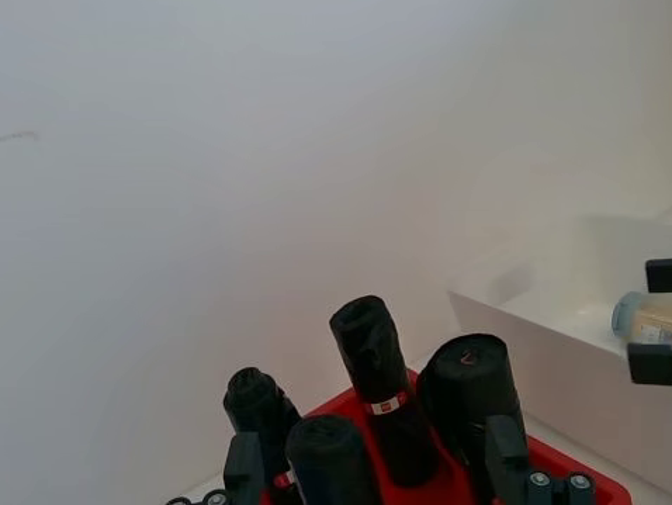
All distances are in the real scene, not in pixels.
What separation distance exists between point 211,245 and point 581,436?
349 mm

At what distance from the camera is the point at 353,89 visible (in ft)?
1.787

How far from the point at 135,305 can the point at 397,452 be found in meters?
0.252

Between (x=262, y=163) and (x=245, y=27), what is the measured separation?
0.390 feet

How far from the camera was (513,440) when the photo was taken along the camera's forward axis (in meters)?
0.162

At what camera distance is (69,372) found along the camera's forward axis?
46.5 centimetres

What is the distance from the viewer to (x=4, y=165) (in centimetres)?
42.3

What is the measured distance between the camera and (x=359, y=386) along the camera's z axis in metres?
0.409

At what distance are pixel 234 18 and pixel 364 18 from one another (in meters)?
0.131

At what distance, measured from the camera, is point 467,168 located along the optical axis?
2.044 ft

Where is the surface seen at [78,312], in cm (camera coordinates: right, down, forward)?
(-21.3, 5.0, 46.1)

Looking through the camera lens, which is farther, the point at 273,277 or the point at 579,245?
the point at 579,245

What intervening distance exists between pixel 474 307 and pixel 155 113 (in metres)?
0.316

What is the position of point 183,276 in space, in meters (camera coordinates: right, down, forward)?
(-0.136, 0.021, 0.498)

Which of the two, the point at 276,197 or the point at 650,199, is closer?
the point at 276,197

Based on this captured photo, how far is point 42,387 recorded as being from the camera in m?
0.457

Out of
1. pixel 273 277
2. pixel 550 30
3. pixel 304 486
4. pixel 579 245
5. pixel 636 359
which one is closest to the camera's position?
pixel 636 359

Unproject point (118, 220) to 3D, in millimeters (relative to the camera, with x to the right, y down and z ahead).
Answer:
(-181, -27, 465)

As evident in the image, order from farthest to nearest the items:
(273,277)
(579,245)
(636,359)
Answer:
(579,245) > (273,277) > (636,359)

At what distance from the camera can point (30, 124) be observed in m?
0.427

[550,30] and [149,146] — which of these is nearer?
[149,146]

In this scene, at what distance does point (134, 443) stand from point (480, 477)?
32.7 cm

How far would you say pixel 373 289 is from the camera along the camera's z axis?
1.943 ft
